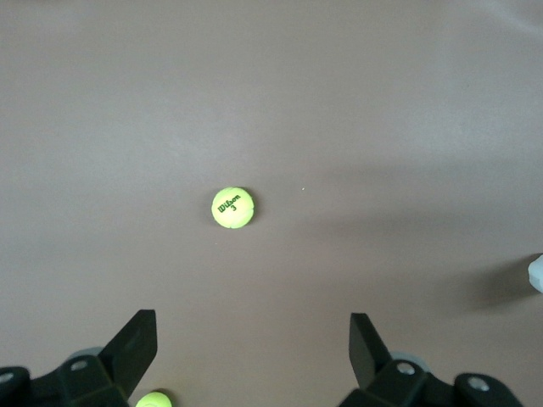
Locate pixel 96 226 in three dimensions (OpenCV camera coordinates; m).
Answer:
(-0.325, 0.036, 0.597)

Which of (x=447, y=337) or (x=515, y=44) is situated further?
(x=447, y=337)

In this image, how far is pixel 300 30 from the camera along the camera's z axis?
54.0cm

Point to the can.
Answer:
[536, 274]

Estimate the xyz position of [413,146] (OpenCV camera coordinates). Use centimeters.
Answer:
(23.9, -10.5, 56.2)

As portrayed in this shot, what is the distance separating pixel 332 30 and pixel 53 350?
78.0cm

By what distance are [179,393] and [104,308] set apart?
0.22 meters

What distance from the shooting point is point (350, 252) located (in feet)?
1.94

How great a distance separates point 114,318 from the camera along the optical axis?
0.62 m

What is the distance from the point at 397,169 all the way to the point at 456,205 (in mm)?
124

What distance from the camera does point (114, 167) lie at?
0.58 m

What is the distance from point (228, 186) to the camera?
0.58m

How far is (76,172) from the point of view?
58.3 cm

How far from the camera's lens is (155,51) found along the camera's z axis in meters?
0.55

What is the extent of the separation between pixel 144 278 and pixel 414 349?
0.52 meters

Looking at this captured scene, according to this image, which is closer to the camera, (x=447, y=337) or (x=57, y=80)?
(x=57, y=80)

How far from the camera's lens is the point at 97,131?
0.57 meters
